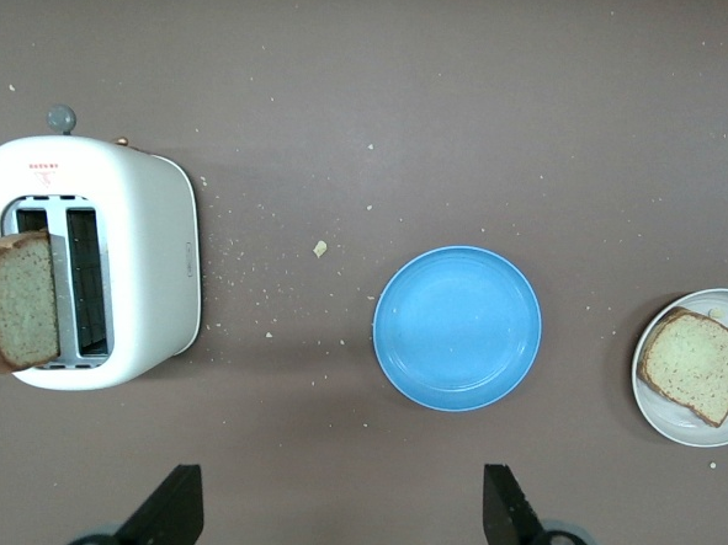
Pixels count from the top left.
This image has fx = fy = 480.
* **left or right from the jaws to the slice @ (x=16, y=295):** Left.
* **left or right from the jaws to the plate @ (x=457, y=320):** Right.
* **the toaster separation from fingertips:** 14 inches.
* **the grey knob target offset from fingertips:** Left: 10 inches, up: 8 inches, forward: 10 inches.
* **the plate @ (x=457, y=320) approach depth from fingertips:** 16 inches.
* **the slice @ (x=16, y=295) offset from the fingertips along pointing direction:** 8 inches.
